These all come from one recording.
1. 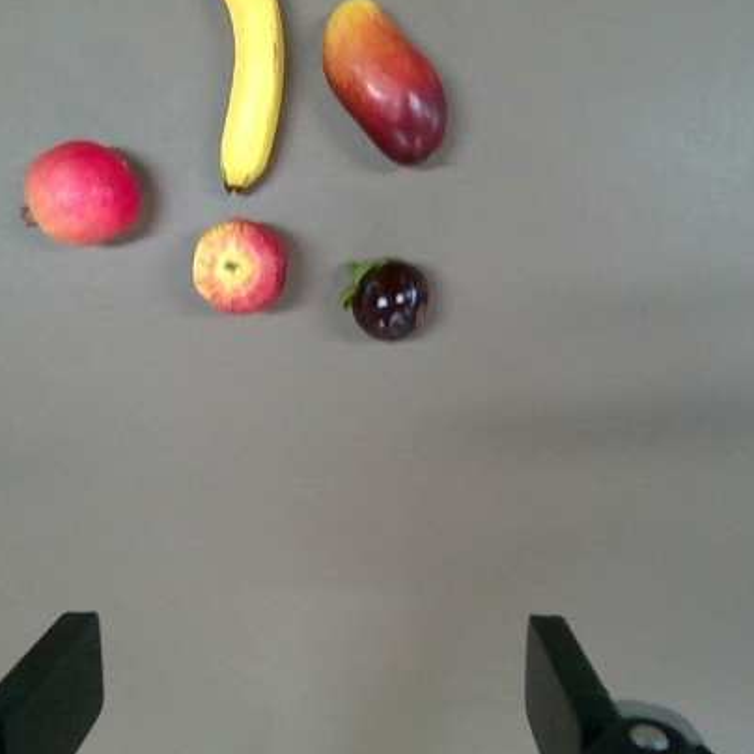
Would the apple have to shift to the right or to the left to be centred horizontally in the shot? right
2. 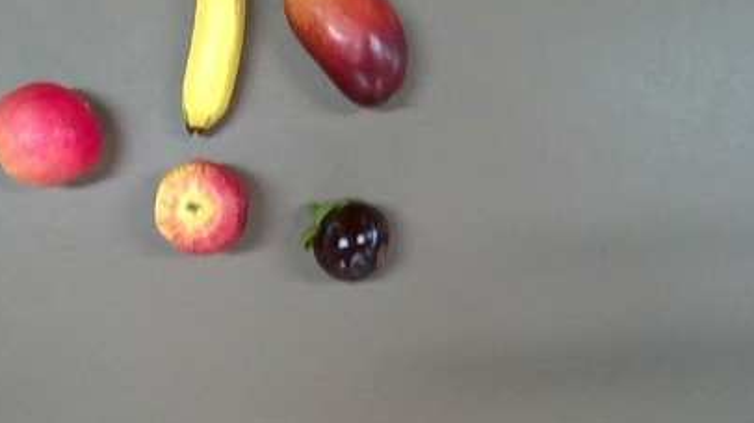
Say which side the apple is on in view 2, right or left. left
